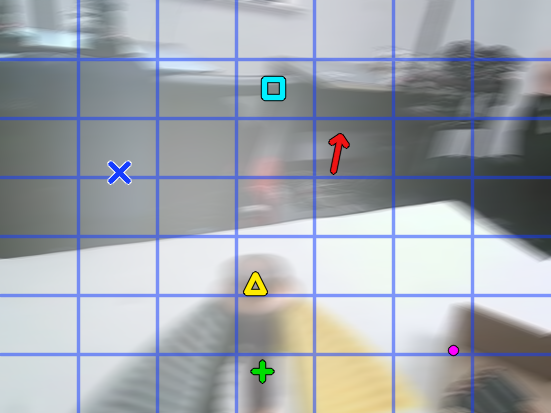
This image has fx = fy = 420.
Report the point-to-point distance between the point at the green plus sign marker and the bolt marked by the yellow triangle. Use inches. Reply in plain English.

distance from the point at the green plus sign marker to the bolt marked by the yellow triangle is roughly 1.3 inches

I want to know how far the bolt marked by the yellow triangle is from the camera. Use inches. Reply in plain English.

Measured from the camera, the bolt marked by the yellow triangle is 4.4 inches away.

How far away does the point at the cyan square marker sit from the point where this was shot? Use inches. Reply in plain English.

The distance between the lens and the point at the cyan square marker is 32.2 inches.

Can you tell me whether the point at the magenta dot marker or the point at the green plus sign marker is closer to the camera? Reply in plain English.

Comparing the point at the magenta dot marker with the point at the green plus sign marker, the nearer to the camera is the point at the green plus sign marker.

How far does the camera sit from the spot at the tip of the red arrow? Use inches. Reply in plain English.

The distance from the camera to the spot at the tip of the red arrow is 110.1 inches.

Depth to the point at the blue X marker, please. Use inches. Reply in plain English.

The distance between the camera and the point at the blue X marker comes out to 27.3 inches.

